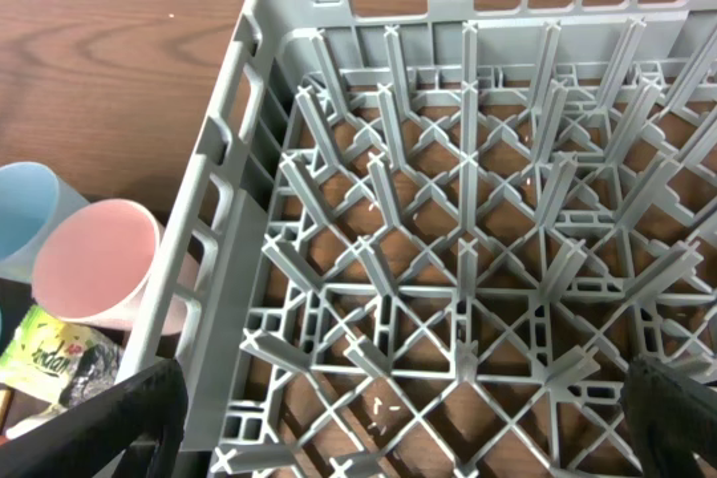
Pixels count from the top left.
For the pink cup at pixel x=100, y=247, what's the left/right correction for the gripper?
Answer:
left: 18.2 cm
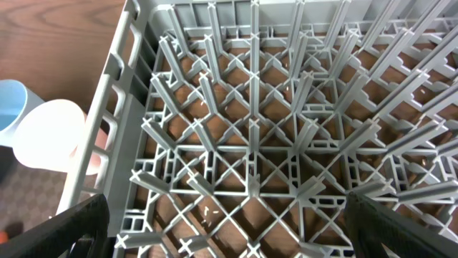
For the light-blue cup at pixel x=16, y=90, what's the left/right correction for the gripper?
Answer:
left: 25.7 cm
